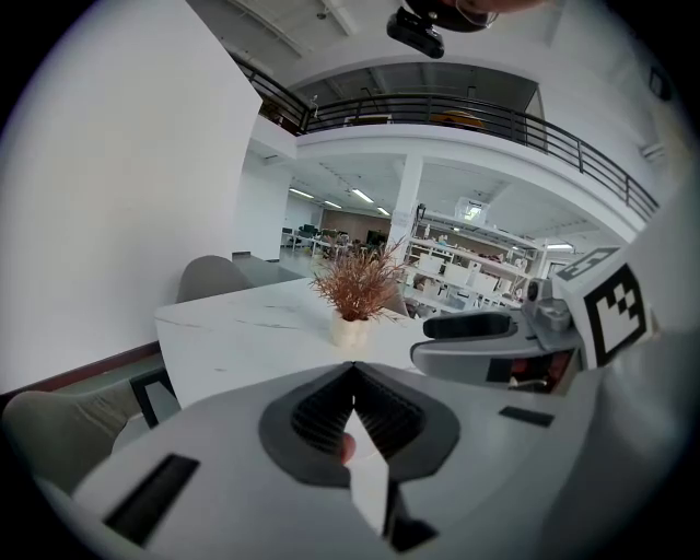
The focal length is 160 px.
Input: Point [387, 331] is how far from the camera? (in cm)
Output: About 52.2 cm.
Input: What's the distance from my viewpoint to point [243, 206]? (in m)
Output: 3.436 m.
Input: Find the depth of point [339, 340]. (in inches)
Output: That's 15.6 in.
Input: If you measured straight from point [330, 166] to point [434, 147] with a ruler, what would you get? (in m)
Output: Roughly 2.540 m in a straight line.
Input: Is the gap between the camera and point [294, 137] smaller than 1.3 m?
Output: no
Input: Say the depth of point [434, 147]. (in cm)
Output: The camera is 172.8 cm from point [434, 147].
